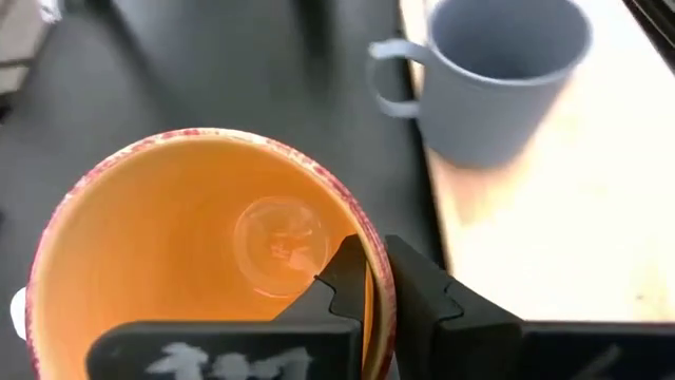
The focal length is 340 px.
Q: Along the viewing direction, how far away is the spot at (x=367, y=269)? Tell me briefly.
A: Looks like 8.1 cm.
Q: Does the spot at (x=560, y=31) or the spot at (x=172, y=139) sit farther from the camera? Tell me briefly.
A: The spot at (x=560, y=31) is the farther one.
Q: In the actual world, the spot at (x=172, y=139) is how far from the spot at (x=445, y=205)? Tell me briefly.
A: Best guess: 19.3 cm.
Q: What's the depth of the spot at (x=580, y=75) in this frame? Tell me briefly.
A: That's 28.8 cm.
